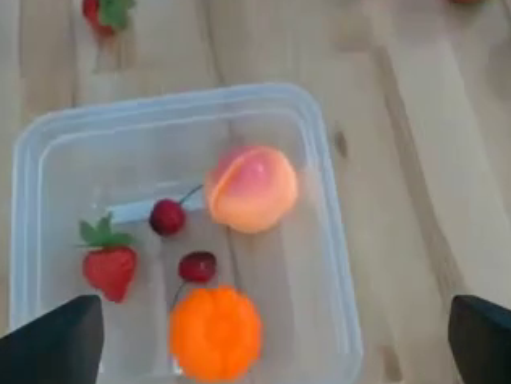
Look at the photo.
The true width of the pink-orange ball at <254, 188> is 5.3cm.
Side to side, the width of the orange ball at <214, 334> is about 4.9cm.
